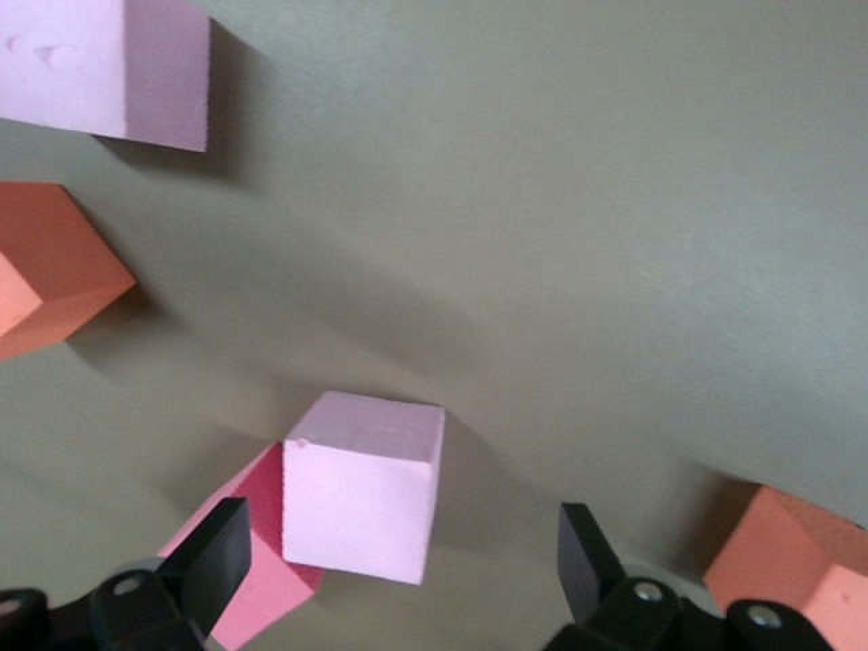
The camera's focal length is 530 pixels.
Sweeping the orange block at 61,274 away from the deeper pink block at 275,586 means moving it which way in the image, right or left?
left
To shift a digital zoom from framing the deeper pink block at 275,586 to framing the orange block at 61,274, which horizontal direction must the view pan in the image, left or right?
left
